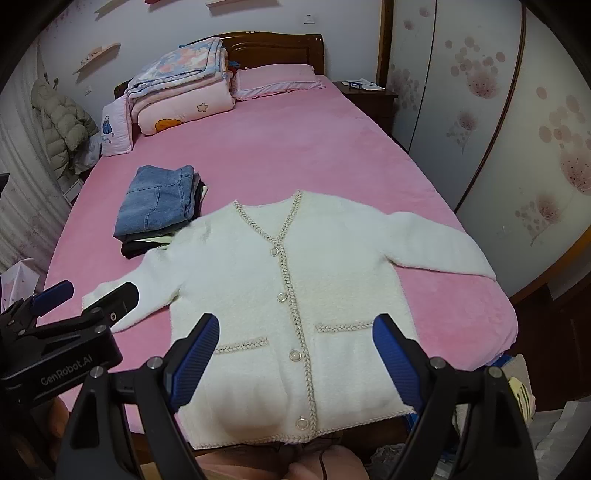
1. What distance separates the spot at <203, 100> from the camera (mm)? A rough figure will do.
It's about 1014 millimetres away.
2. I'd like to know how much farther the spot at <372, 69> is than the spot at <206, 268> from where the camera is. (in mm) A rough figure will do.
by 987 millimetres
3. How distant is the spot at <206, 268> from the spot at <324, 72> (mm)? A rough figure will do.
They're about 1848 millimetres apart.
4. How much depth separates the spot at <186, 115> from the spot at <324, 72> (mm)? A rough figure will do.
About 374 millimetres.
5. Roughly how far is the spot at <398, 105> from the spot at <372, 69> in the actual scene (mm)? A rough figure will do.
approx 454 millimetres
